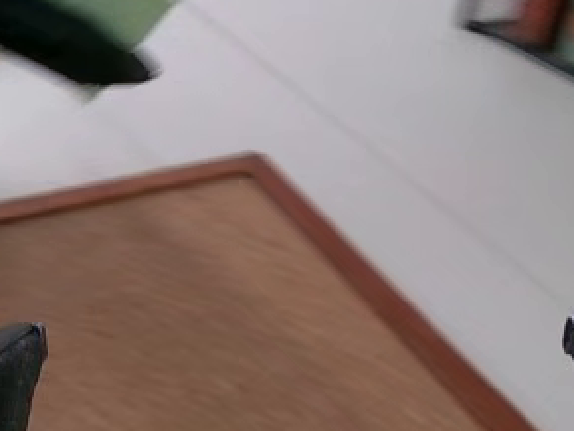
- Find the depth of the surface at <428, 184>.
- 44.5 centimeters
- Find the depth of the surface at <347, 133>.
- 48.7 centimeters
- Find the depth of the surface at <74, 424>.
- 27.0 centimeters
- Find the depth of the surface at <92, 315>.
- 31.8 centimeters
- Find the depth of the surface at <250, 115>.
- 49.5 centimeters
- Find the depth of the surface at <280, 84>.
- 53.6 centimeters
